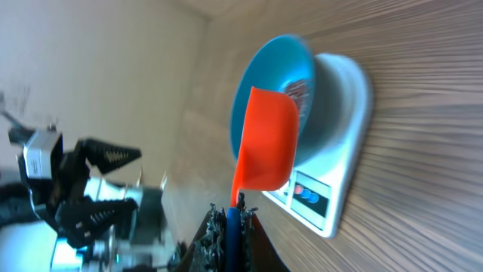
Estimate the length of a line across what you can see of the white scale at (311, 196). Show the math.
Real size ≈ 20.7 cm
Edge pixels: (297, 218), (356, 64)
Size in pixels = sqrt((356 - 297)^2 + (218 - 64)^2) = 165 px
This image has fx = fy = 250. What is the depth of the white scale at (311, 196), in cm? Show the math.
Depth = focal length * real size / size in pixels = 250 * 20.7 / 165 = 31.4 cm
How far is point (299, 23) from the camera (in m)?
0.445
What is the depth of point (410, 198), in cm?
22.7
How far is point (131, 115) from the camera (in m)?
0.979
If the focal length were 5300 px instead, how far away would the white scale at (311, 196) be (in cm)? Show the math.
Depth = focal length * real size / size in pixels = 5300 * 20.7 / 165 = 664.9 cm
